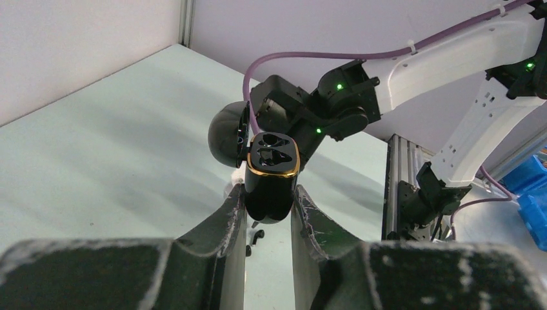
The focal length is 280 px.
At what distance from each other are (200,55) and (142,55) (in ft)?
0.54

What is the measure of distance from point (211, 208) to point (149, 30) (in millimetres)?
534

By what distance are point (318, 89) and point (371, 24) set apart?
443mm

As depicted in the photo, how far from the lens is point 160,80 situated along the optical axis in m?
0.70

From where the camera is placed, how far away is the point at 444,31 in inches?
13.00

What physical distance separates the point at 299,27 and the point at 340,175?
1.398ft

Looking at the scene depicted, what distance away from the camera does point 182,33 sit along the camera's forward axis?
0.87 meters

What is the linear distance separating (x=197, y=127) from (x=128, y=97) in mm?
170

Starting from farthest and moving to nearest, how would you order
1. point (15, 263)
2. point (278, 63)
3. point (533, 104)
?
point (278, 63), point (533, 104), point (15, 263)

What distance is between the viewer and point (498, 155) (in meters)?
0.78

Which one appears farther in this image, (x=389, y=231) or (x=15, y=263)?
(x=389, y=231)

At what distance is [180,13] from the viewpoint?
0.82 metres

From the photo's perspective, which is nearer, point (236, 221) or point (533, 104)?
point (236, 221)

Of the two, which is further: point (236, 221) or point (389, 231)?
point (389, 231)

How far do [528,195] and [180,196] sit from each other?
34.96 inches

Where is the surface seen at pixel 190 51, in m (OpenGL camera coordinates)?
(-0.258, 0.316, -0.842)

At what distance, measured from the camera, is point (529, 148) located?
0.72m

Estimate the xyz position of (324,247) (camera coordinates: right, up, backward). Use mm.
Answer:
(14, -25, -77)

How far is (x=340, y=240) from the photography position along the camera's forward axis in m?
0.08

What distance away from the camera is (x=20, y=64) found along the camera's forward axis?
0.47m

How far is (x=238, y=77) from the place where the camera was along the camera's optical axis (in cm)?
81.9

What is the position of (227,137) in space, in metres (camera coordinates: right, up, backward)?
(-0.020, 0.007, -0.113)

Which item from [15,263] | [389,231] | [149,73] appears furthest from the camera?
[149,73]
